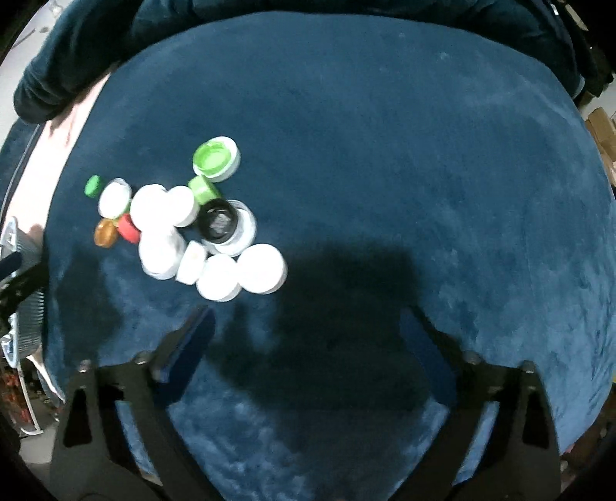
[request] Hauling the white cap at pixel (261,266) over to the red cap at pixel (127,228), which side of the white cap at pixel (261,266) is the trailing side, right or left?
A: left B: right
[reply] B
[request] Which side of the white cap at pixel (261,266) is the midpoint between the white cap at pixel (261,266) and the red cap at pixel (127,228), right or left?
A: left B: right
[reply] A
